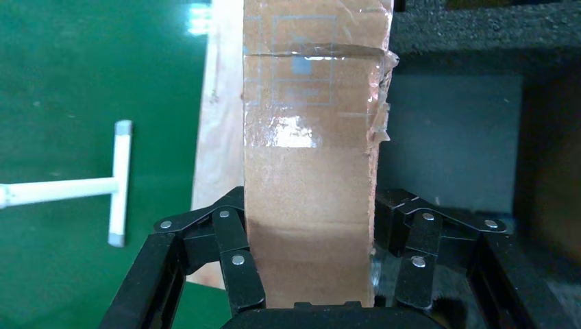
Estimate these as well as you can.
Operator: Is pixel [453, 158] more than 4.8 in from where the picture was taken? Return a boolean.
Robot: true
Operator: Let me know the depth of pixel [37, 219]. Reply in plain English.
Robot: Close to 17.7 in.
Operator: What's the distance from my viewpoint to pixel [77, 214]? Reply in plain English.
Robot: It's about 16.8 in away.
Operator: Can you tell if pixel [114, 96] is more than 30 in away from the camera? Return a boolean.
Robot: false
